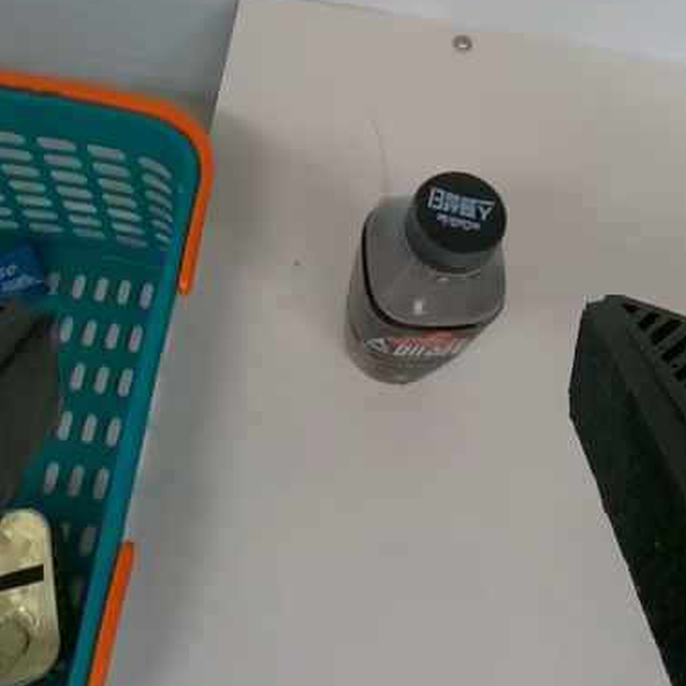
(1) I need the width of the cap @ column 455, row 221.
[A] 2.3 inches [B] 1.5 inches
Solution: [B] 1.5 inches
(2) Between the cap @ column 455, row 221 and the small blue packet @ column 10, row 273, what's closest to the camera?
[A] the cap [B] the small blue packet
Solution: [A] the cap
